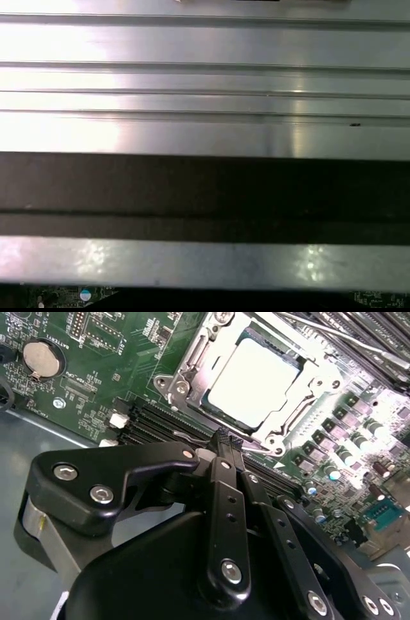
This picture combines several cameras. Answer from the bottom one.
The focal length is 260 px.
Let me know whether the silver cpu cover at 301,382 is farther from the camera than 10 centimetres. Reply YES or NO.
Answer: YES.
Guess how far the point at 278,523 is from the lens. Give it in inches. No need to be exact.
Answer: The point at 278,523 sits about 4 inches away.
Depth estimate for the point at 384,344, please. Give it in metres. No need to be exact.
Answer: It's 0.14 metres away.
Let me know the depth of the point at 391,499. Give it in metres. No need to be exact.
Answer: Its depth is about 0.20 metres.
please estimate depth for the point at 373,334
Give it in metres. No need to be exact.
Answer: Around 0.14 metres.
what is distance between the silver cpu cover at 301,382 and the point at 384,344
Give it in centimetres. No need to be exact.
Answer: Approximately 5 centimetres.
